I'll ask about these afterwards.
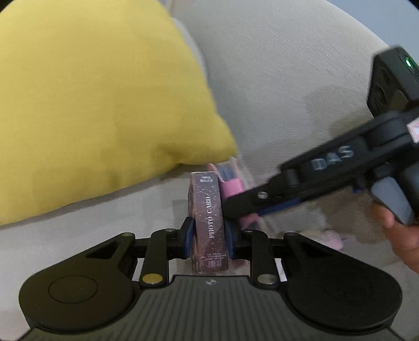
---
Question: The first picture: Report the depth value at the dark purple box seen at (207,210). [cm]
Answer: 14.3 cm.

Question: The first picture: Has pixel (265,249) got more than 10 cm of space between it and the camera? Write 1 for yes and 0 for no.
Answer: 0

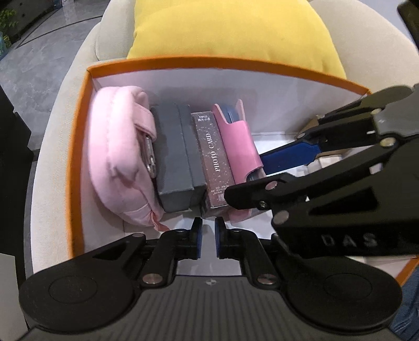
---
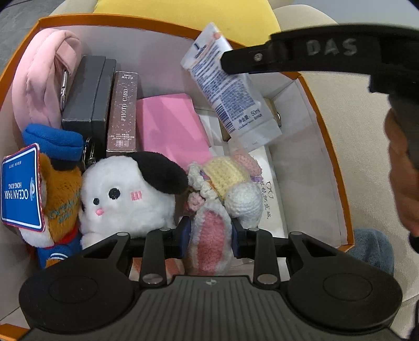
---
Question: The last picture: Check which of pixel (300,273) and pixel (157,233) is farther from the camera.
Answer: Pixel (157,233).

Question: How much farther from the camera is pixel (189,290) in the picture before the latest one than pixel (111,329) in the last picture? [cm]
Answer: 2.1 cm.

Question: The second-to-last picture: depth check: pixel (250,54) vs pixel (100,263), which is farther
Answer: Pixel (250,54).

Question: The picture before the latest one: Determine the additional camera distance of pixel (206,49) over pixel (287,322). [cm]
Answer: 14.3 cm.

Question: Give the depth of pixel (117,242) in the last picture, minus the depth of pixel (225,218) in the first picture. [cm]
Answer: -5.6 cm.

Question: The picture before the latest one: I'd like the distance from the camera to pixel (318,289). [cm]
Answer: 5.0 cm.

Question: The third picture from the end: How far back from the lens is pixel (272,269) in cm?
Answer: 6.6 cm.

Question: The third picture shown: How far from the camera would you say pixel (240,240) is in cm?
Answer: 10.4 cm.

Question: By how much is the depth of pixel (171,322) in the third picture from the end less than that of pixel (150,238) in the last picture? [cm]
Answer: 5.1 cm.

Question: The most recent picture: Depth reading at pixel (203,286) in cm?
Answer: 5.9 cm.

